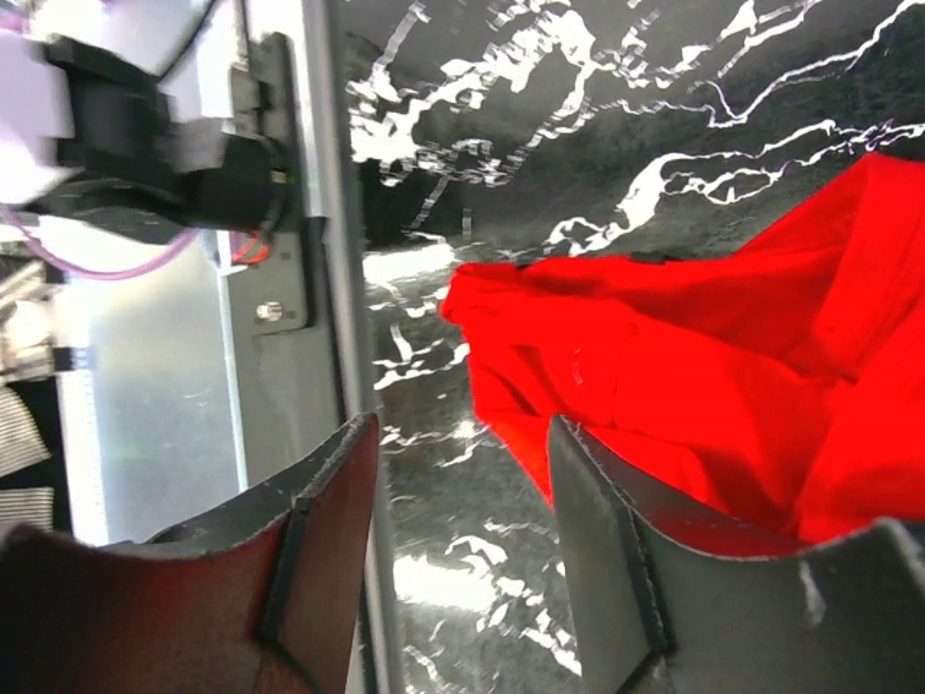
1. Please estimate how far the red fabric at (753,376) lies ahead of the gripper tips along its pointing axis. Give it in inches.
Counting only the direction the gripper points, the red fabric is ahead of the jaw tips by 1.5 in.
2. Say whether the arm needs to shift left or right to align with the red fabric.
The side of the gripper that the red fabric is on is the right.
